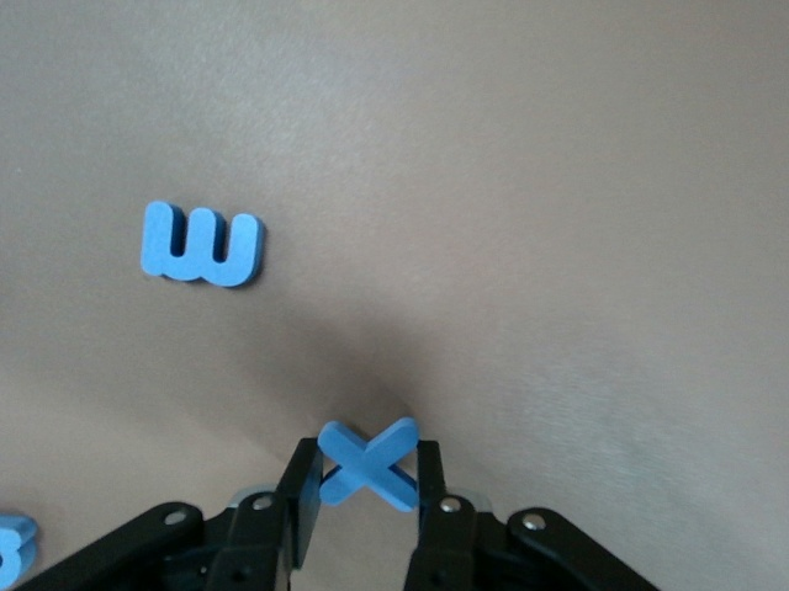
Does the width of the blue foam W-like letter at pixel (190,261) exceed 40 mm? No
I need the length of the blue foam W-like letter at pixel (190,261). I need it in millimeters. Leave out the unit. 38
